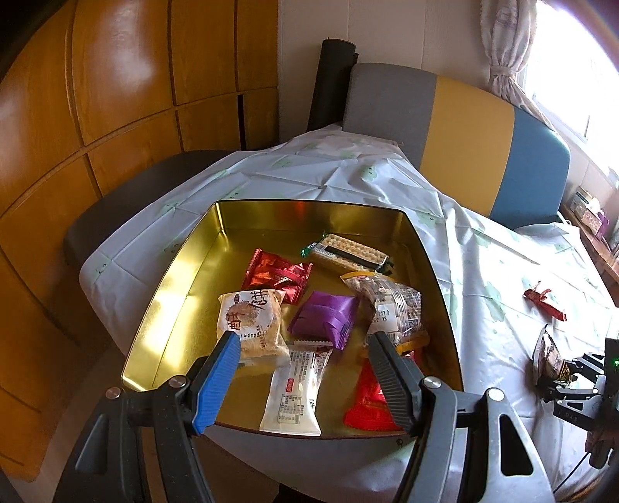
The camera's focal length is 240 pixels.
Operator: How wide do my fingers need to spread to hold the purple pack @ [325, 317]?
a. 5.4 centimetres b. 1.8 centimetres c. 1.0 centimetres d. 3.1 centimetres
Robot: a.
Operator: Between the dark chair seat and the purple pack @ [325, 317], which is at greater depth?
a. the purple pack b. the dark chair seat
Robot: b.
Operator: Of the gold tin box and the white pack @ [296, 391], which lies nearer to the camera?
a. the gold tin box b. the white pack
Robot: b.
